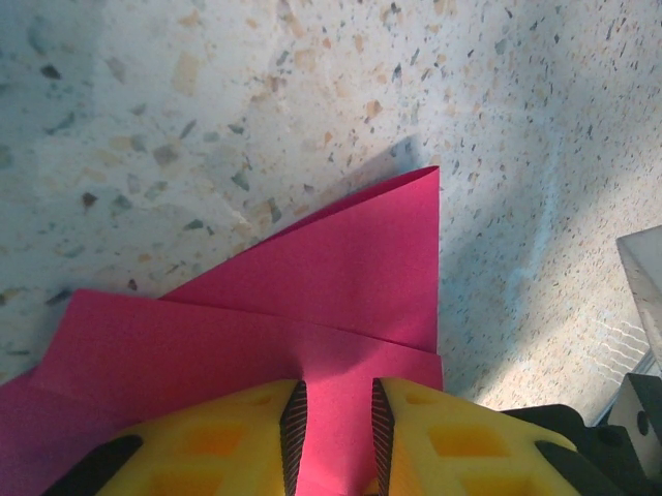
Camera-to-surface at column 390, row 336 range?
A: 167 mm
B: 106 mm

B: 106 mm

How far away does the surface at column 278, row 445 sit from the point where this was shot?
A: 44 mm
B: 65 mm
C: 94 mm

B: 65 mm

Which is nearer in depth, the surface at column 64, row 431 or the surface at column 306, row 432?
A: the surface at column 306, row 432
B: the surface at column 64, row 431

B: the surface at column 64, row 431

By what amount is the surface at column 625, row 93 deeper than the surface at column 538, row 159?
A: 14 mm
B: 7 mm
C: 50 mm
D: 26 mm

D: 26 mm

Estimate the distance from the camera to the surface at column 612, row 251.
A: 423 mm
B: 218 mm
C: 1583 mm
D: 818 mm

B: 218 mm

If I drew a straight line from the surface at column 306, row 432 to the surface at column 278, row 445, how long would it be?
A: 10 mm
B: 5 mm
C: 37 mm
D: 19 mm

C: 37 mm

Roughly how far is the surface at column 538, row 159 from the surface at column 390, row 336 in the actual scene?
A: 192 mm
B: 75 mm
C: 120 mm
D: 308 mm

B: 75 mm

